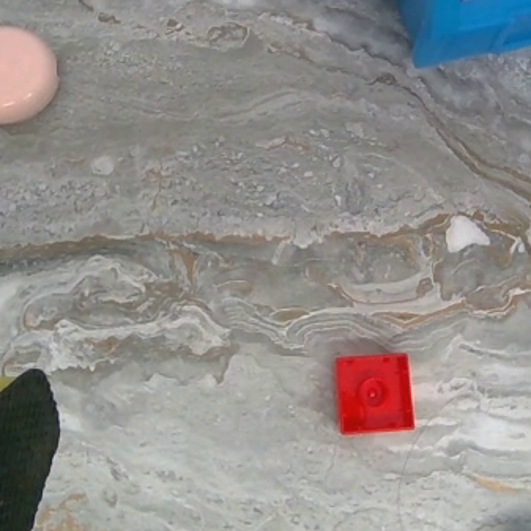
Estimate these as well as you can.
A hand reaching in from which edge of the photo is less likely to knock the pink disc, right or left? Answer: right
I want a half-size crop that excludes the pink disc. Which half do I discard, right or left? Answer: left
